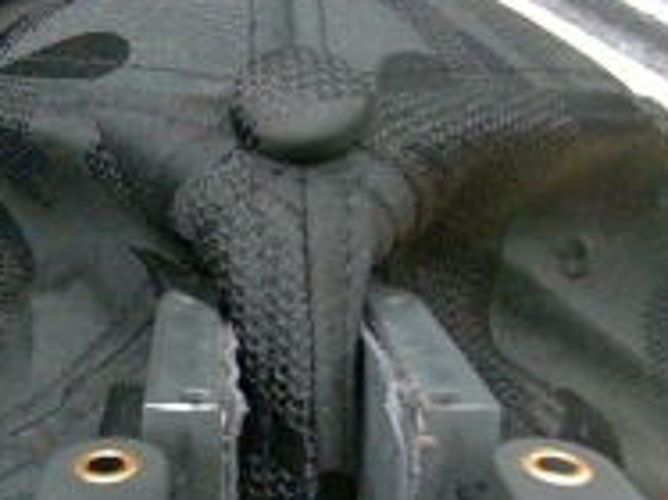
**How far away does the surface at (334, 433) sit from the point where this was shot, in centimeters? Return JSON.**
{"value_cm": 8.9}

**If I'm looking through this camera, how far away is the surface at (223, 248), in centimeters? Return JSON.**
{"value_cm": 9.2}

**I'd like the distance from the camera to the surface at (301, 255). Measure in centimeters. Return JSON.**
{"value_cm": 9.1}

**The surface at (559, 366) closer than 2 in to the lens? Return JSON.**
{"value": false}

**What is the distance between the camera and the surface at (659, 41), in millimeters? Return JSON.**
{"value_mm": 1525}

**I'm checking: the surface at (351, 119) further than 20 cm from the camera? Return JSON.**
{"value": false}

